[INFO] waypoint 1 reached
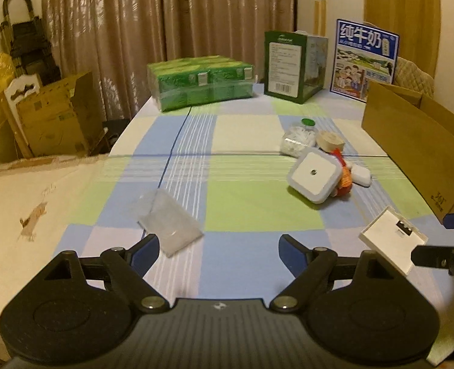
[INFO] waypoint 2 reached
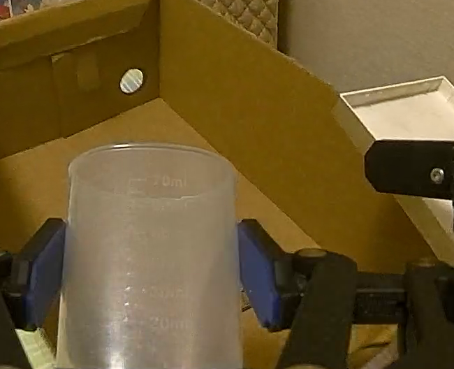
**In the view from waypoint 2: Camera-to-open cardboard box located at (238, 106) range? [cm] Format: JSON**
{"result_cm": 40.9}

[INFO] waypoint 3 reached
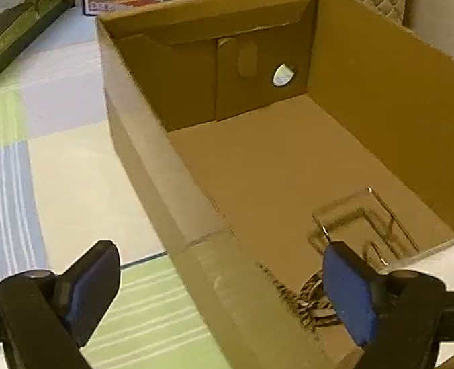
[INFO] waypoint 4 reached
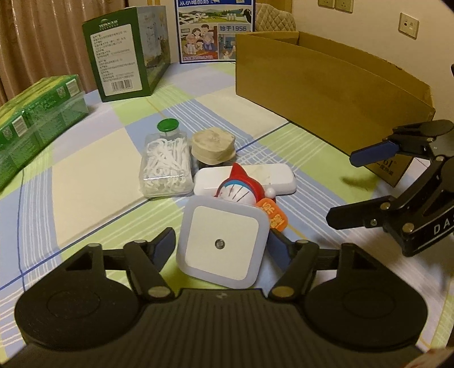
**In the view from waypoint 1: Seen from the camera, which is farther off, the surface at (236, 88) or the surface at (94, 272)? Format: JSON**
{"result": "surface at (236, 88)"}

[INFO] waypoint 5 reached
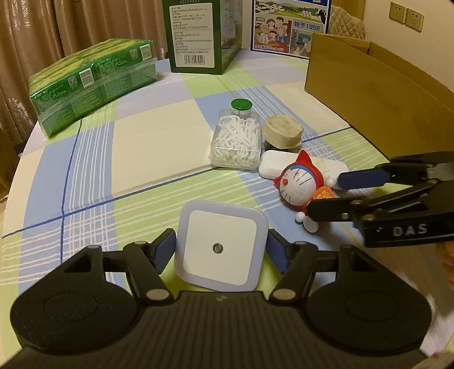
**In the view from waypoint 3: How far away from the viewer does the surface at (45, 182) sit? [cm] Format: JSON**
{"result_cm": 41.2}

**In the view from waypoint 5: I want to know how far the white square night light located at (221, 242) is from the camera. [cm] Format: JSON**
{"result_cm": 13.5}

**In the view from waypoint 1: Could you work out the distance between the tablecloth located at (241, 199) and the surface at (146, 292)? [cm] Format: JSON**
{"result_cm": 24.6}

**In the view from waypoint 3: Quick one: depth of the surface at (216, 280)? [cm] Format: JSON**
{"result_cm": 25.3}

